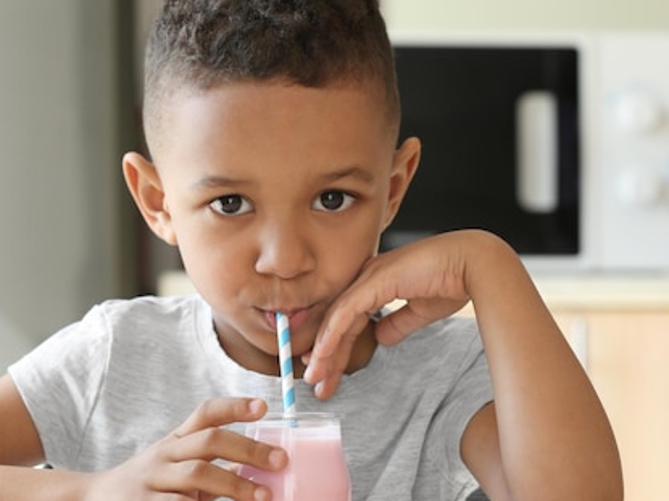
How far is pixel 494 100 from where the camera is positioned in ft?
8.84

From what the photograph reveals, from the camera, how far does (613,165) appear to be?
273 cm

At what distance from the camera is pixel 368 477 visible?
129 centimetres

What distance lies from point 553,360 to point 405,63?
160 centimetres

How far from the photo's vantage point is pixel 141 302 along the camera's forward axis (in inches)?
55.1

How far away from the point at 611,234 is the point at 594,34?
391mm

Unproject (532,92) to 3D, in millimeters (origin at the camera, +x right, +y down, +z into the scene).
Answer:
(379, -302, 2714)

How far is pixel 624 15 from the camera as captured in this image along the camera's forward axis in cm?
312

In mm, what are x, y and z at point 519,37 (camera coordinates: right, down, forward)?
(353, -405, 2706)

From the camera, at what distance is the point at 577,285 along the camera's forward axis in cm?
249

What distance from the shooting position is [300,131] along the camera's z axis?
109cm

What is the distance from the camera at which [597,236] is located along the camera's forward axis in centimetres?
271

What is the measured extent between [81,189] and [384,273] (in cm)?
137

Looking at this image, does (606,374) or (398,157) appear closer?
(398,157)

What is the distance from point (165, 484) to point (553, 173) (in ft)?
6.12

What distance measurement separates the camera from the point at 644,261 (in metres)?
2.72

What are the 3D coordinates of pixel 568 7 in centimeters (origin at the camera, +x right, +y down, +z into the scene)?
(51, -53, 309)

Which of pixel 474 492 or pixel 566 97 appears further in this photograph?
pixel 566 97

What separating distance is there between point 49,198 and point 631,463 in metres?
1.11

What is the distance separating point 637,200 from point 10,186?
1174 millimetres
